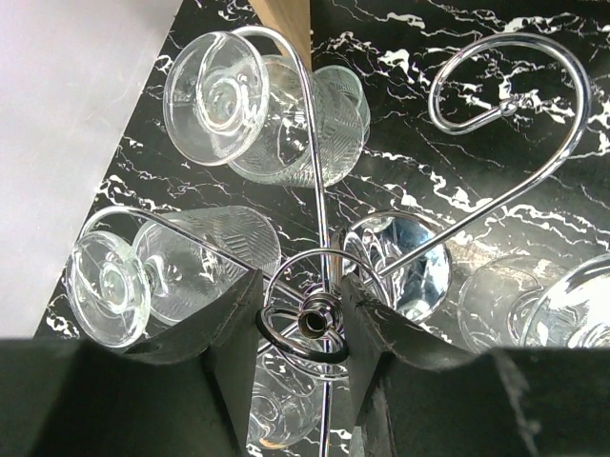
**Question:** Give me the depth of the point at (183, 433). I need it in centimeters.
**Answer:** Around 6.0 centimeters.

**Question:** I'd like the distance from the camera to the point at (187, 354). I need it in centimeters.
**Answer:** Estimated at 6.7 centimeters.

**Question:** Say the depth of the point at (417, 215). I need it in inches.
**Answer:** It's roughly 17.8 inches from the lens.

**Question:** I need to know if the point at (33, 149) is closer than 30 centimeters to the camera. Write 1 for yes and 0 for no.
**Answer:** 0

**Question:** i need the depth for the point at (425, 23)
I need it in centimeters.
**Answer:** 47.7 centimeters, roughly.

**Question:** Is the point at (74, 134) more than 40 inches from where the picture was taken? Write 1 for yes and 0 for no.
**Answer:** 0

